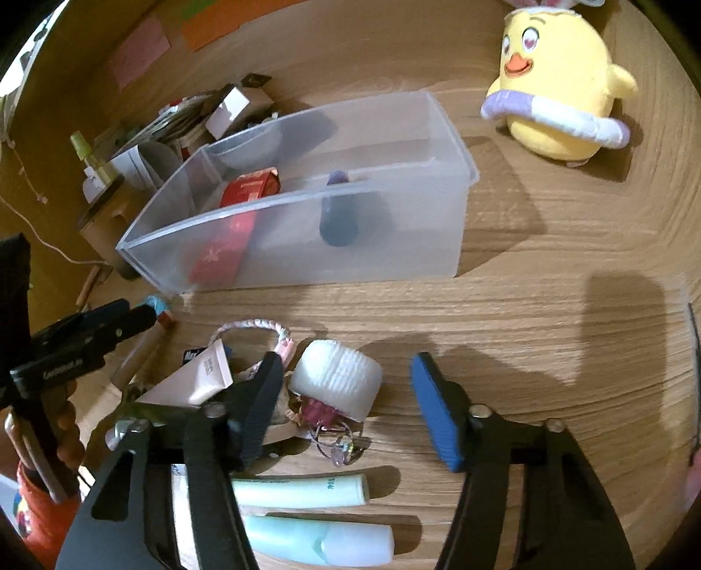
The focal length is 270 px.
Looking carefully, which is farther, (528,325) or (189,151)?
(189,151)

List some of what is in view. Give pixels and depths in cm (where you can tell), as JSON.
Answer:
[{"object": "braided cord", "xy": [250, 327]}, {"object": "white ribbed roll", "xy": [338, 382], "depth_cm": 10.3}, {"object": "pink tube", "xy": [202, 377], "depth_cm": 13.7}, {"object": "yellow plush chick", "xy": [557, 83]}]

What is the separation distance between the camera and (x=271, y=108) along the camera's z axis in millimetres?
313

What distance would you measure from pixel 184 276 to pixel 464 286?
0.683 feet

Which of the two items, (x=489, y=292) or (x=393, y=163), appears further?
(x=393, y=163)

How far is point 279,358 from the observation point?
0.341 ft

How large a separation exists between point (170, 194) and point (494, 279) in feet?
0.943

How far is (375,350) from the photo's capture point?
14.5 cm

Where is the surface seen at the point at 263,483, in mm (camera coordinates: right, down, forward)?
(-40, 93, 103)

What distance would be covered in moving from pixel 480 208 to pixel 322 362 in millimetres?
169

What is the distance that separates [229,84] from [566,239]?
41.7cm

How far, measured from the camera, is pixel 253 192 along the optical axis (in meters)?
0.238

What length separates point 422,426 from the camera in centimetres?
11.4

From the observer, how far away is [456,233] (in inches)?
5.03

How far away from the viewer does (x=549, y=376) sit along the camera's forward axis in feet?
0.349

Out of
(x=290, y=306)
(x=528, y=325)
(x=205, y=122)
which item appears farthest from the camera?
(x=205, y=122)

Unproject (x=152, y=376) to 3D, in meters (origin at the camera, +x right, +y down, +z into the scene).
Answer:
(-0.161, 0.071, 0.176)

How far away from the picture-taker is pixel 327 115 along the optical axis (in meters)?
0.215
